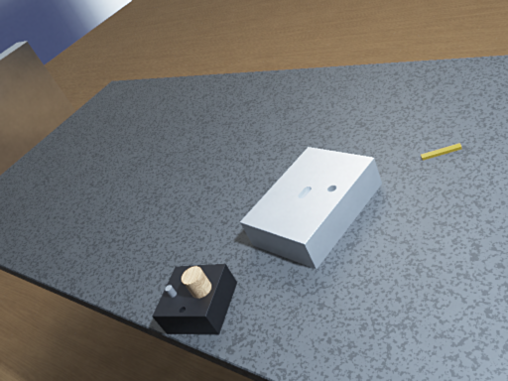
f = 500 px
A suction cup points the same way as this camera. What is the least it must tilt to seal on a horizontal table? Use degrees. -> 55
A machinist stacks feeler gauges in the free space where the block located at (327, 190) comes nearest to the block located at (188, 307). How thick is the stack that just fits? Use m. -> 0.074
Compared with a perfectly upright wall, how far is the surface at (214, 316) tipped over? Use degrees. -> 0
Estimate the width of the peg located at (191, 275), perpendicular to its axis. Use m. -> 0.033
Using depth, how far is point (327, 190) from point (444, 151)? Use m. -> 0.218
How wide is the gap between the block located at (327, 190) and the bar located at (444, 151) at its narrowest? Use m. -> 0.081
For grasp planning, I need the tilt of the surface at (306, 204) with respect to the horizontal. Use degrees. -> 0
